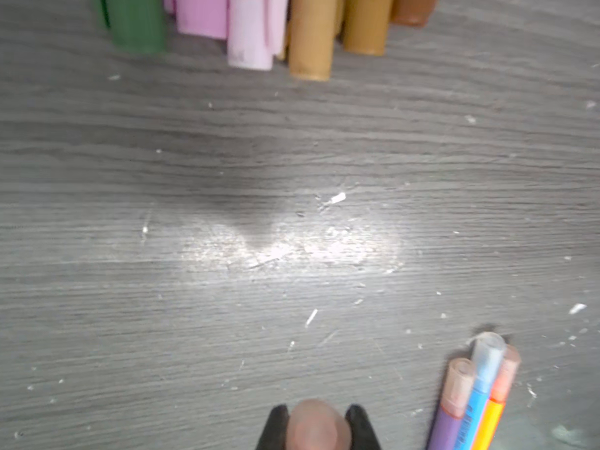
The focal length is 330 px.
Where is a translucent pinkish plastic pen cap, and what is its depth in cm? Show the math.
Position in the image: (462, 372)
Edges: (451, 416), (464, 358)
Span in pixels = sqrt((464 - 451)**2 + (416 - 358)**2) = 59 px
Actual span ~ 3.7 cm
Depth = focal length * actual span / span in pixels = 330 * 3.7 / 59 = 20.7 cm
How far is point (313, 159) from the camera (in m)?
0.122
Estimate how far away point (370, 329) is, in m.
0.171
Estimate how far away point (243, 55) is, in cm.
9.1
